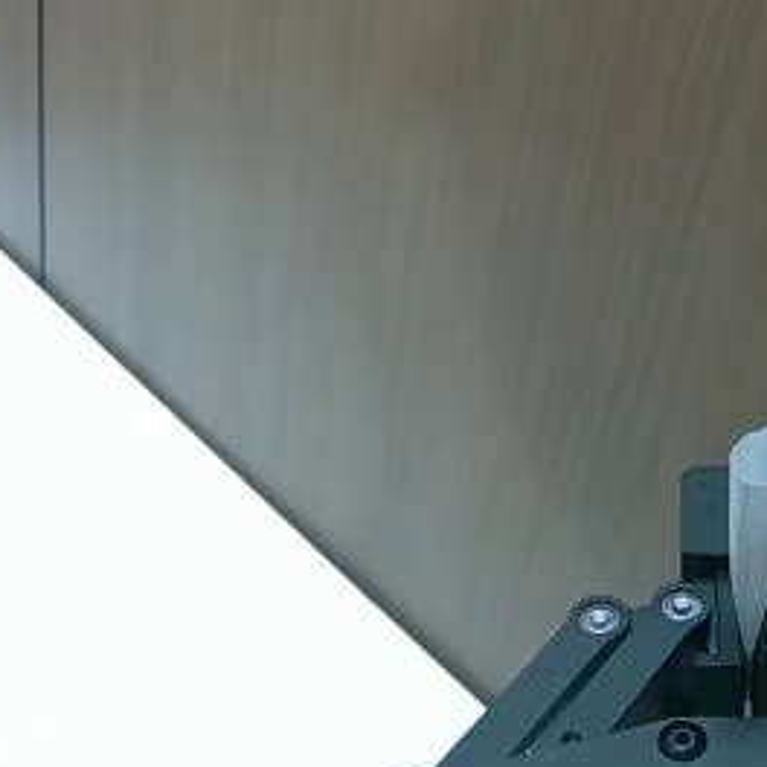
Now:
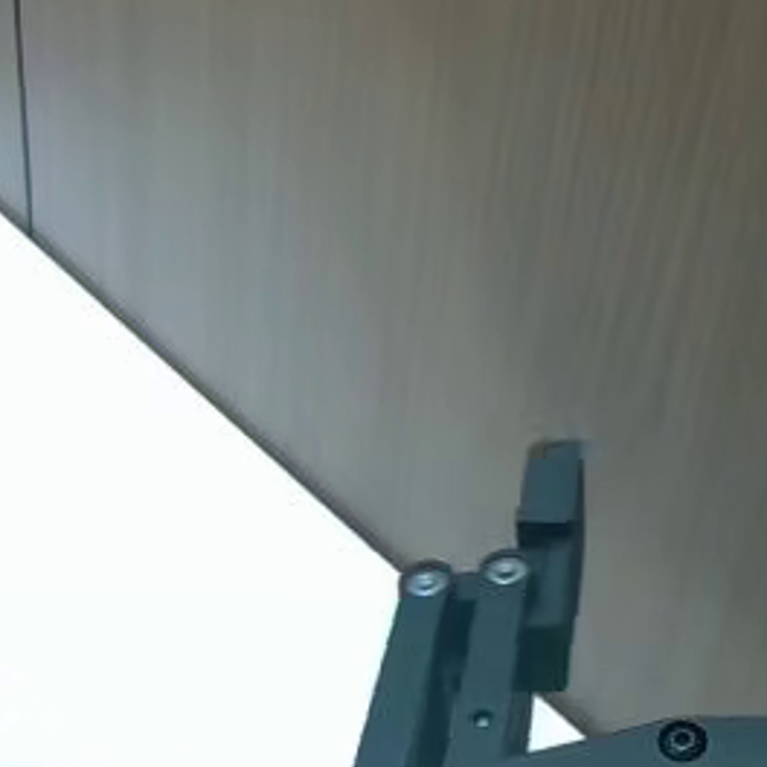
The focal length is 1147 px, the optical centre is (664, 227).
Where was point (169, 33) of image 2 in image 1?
[190, 96]
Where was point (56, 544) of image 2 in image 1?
[61, 587]
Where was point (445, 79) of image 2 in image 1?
[457, 155]
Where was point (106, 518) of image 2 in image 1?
[109, 562]
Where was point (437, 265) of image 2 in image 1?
[441, 328]
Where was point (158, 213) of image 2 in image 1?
[169, 266]
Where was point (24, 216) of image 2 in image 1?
[35, 263]
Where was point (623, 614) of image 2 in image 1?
hidden
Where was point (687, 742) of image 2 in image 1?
on the gripper
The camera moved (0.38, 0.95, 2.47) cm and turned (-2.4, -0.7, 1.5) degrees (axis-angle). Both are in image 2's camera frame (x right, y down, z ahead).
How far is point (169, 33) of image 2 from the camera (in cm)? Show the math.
Same point in image 1: (190, 96)
Lens distortion: small
Corrected for the turn = (190, 96) rotated by (2.4, 0.7, -1.5) degrees = (200, 60)
Parallax in x = 200 - 169 = 31 px
Pixels from centre = 200 - 664 = -464 px
Depth = (focal length × move right - pixels from centre × move ahead) / parallax = (1147 × 0.38 - (-464) × 2.47) / 31 = (435.86 - (-1146.08)) / 31 = 1581.94 / 31 = 51.0 cm
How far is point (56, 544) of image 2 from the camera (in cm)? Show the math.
Same point in image 1: (61, 587)
Lens distortion: too large to triangulate
Estimated depth ≈ 48.1 cm
